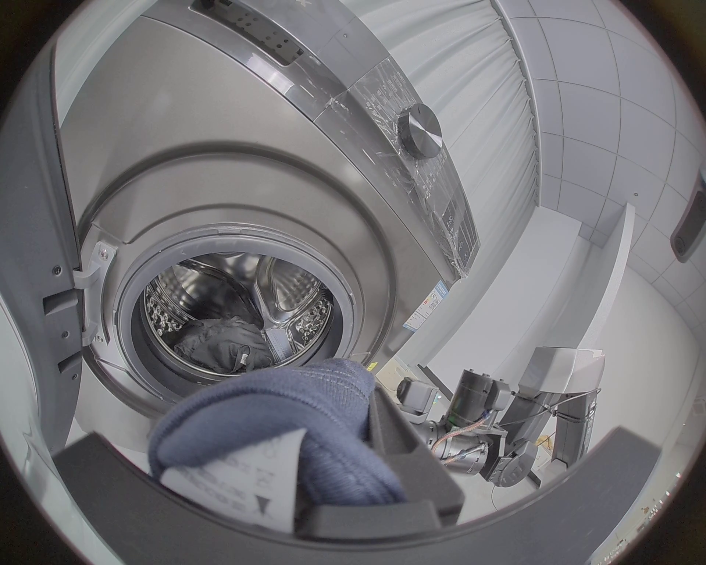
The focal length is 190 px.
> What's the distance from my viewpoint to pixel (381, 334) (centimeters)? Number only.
33.2
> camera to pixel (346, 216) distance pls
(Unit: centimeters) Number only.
19.5
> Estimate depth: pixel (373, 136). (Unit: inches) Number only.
5.8
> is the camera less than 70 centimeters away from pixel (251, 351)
Yes
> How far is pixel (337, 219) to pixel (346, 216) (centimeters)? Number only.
1.0
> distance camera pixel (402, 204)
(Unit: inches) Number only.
8.1
